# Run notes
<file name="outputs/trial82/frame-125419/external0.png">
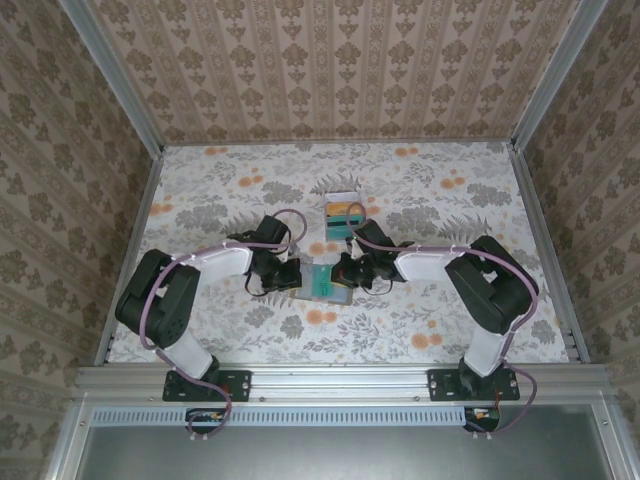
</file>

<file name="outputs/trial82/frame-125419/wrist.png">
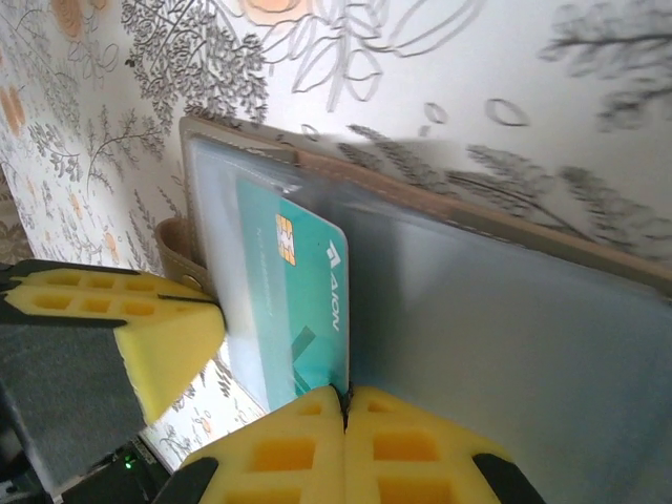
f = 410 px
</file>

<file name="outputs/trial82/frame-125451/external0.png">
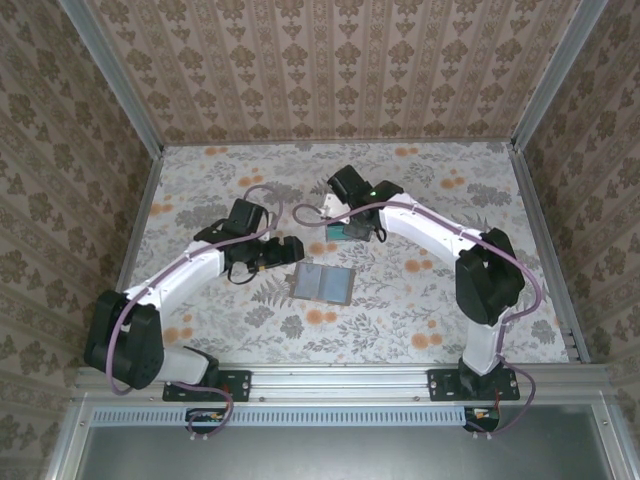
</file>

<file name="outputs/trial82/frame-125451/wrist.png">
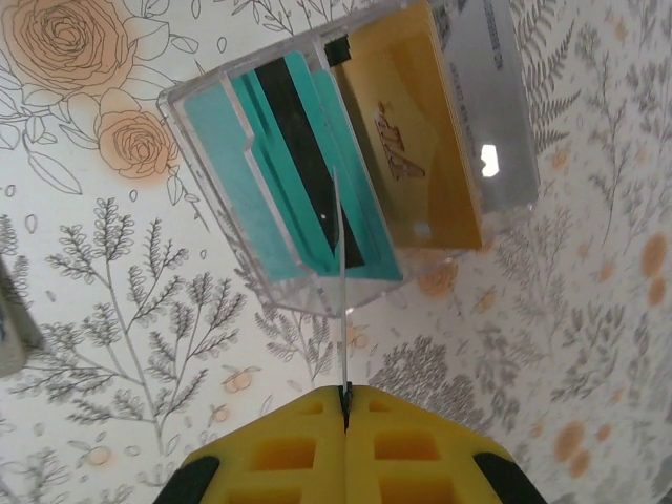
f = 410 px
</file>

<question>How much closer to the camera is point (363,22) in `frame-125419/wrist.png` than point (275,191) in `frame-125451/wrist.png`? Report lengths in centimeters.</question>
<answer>8.5 cm</answer>
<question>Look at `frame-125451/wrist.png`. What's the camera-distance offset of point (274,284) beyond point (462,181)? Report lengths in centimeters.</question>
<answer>about 4.3 cm</answer>
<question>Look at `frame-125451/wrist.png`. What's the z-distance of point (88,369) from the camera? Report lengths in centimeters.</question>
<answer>about 17.3 cm</answer>
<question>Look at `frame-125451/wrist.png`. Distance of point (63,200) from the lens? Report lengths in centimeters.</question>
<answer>about 15.6 cm</answer>
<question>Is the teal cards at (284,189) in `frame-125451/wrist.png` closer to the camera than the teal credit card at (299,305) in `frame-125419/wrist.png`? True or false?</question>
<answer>false</answer>
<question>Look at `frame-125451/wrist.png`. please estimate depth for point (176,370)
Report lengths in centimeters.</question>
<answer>about 19.0 cm</answer>
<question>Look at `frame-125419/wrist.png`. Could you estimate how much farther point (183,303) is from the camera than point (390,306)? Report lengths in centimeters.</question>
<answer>about 5.5 cm</answer>
